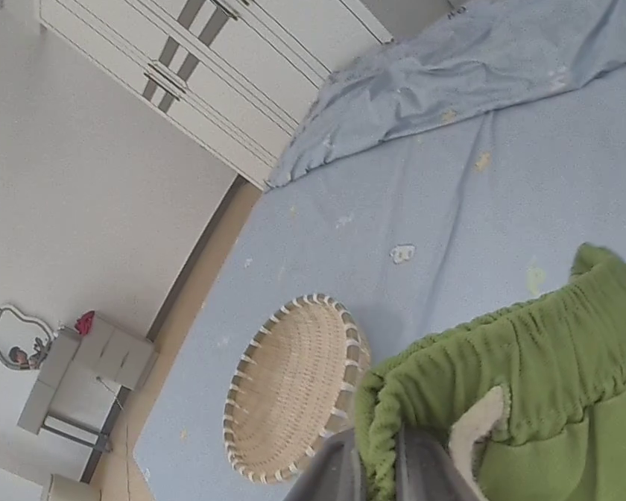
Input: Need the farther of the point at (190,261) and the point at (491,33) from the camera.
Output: the point at (190,261)
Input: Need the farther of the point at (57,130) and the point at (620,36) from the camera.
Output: the point at (57,130)
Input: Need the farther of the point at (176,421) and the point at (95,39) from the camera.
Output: the point at (95,39)
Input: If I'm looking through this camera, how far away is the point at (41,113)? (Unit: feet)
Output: 9.4 ft
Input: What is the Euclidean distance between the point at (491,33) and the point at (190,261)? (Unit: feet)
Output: 11.0 ft
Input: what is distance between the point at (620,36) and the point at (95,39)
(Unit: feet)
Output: 7.7 ft
